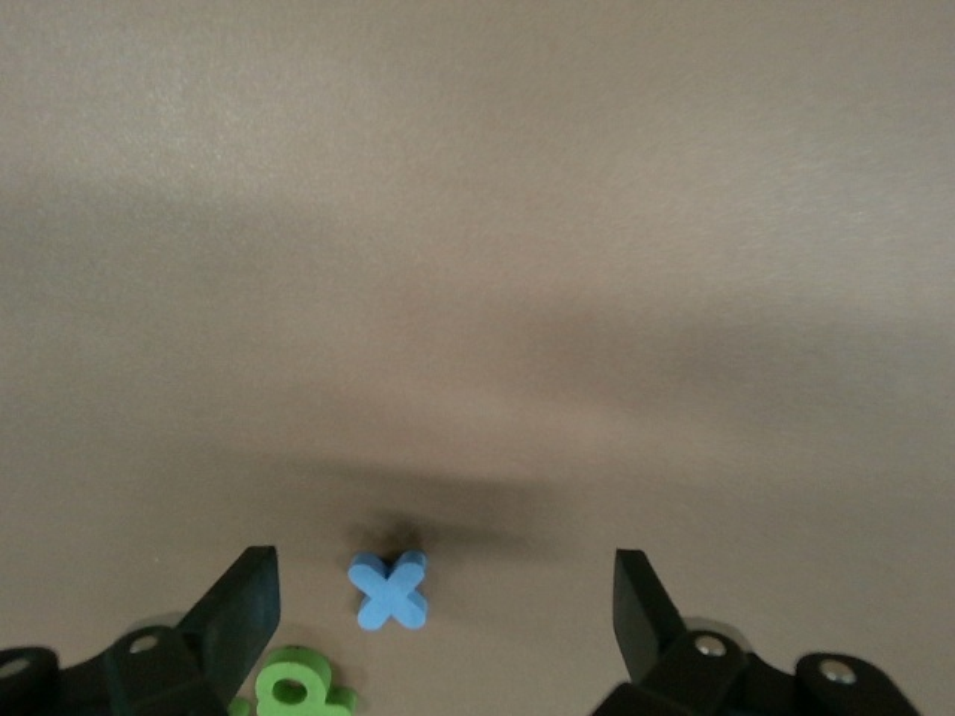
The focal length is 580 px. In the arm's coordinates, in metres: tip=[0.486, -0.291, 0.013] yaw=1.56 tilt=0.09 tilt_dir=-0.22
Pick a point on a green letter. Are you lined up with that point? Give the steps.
Green letter: pixel (299, 688)
Spot straight below the gripper: (451, 543)
Error right in the picture ≈ -0.054 m
Error up in the picture ≈ -0.055 m
Picture right, in the arm's axes = (cos(yaw), sin(yaw)) = (cos(1.56), sin(1.56)) = (0.011, 1.000)
Picture up, in the arm's axes = (-sin(yaw), cos(yaw)) = (-1.000, 0.011)
Move = error right * picture right + error up * picture up = -0.054 * (0.011, 1.000) + (-0.055) * (-1.000, 0.011) = (0.054, -0.055) m
Target = tip + move = (0.486, -0.291) + (0.054, -0.055) = (0.540, -0.346) m
Length of the move = sqrt(0.054^2 + (-0.055)^2) = 0.077 m
Lined up (within 0.02 m)? 0.077 >= 0.02, so no
